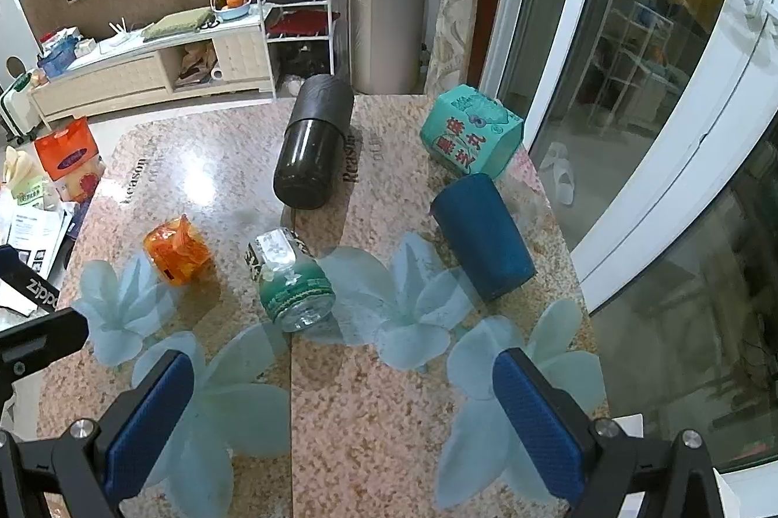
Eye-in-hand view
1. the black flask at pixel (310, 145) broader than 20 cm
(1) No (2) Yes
(1) No
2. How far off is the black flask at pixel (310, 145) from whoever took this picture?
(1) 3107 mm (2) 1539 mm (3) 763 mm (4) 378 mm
(4) 378 mm
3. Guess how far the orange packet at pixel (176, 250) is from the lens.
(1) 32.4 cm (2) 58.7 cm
(1) 32.4 cm
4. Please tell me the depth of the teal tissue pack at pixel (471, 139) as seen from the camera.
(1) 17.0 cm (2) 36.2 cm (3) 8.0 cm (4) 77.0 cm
(2) 36.2 cm
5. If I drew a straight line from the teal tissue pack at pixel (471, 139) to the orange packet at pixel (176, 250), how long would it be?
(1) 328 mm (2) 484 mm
(1) 328 mm
